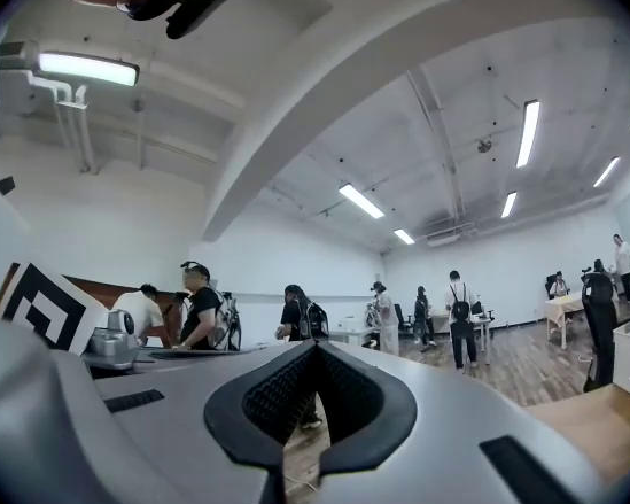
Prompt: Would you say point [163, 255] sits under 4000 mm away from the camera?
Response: yes

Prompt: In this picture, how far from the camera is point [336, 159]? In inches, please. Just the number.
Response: 94.5

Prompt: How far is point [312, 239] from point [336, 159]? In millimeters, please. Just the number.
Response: 1713

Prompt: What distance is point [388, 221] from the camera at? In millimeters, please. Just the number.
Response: 4236

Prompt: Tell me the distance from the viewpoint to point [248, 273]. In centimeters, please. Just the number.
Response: 251.4

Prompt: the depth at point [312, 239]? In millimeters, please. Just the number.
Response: 3640

